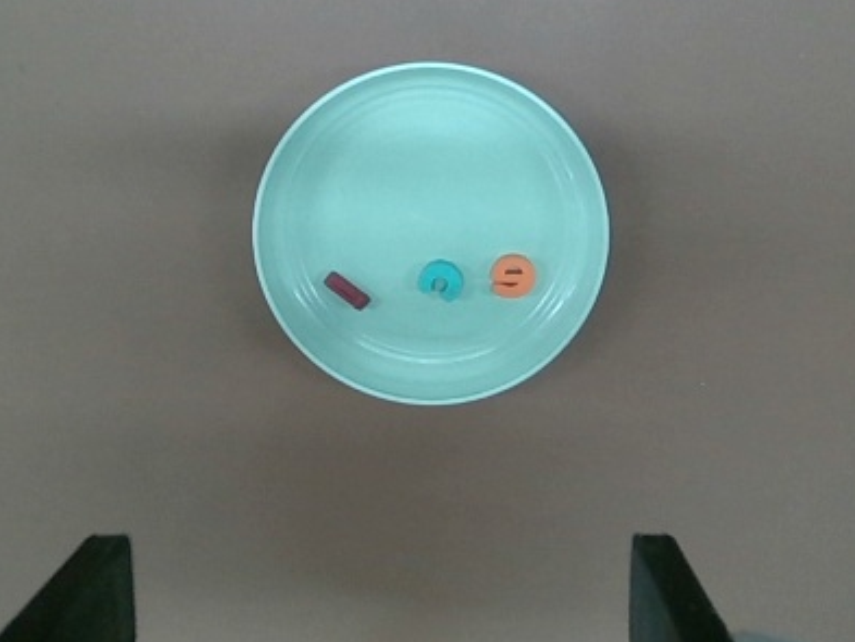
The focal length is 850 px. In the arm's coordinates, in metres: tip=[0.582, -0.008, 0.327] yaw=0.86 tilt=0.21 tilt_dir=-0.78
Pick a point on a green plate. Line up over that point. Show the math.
Green plate: at (418, 164)
Spot straight below the gripper: (426, 171)
Error right in the image ≈ -0.005 m
Error up in the image ≈ 0.004 m
Image right, in the arm's axes = (cos(yaw), sin(yaw)) = (cos(0.86), sin(0.86)) = (0.652, 0.758)
Image up, in the arm's axes = (-sin(yaw), cos(yaw)) = (-0.758, 0.652)
Move = error right × image right + error up × image up = -0.005 × (0.652, 0.758) + 0.004 × (-0.758, 0.652) = (-0.006, -0.001) m
Target = tip + move = (0.582, -0.008) + (-0.006, -0.001) = (0.576, -0.009) m
Length of the move = √((-0.006)² + (-0.001)²) = 0.006 m
Already lined up (within 0.02 m)? 0.006 < 0.02, so yes
